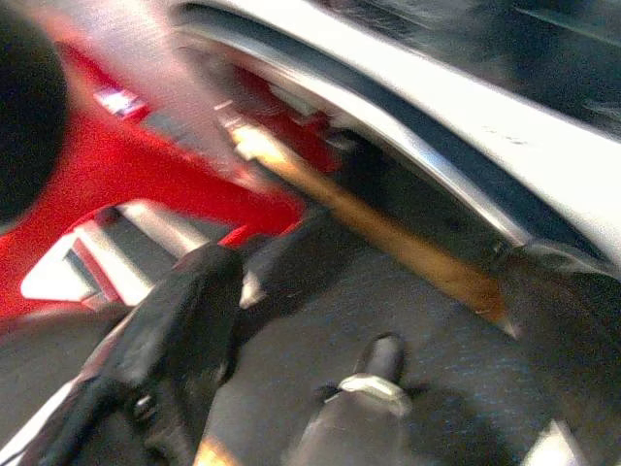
Determine whether the surface at (431, 376) is located at a distance greater than 30 centimeters from the camera. -> yes
Say how far the surface at (376, 67) is from the surface at (431, 376). Tell me briefly. -> Estimated: 58.8 centimeters.
Is the surface at (411, 330) less than 100 centimeters from the camera? -> yes
How far is the surface at (411, 330) away from the surface at (205, 269)? Tell me briefly. -> 64.0 centimeters
Estimate the camera's range to the surface at (484, 179). Tell me briefly. -> The camera is 16.3 centimeters from the surface at (484, 179).
